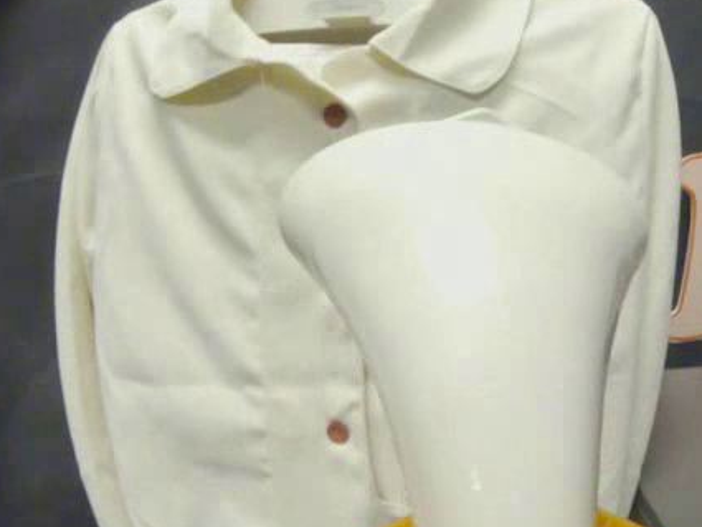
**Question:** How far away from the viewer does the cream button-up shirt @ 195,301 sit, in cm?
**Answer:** The cream button-up shirt @ 195,301 lies at roughly 32 cm from the camera.

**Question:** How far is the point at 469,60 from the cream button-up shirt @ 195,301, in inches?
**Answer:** The straight-line distance between the point at 469,60 and the cream button-up shirt @ 195,301 is 9 in.

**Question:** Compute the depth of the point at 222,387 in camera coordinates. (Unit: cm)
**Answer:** Looking through the camera, the point at 222,387 is about 32 cm away.

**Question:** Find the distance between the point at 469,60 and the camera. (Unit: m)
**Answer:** The point at 469,60 appears at a camera distance of 0.28 m.

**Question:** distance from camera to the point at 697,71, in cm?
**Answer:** The estimated depth of the point at 697,71 from the camera is 59 cm.

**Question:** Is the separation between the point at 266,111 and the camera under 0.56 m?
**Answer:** yes

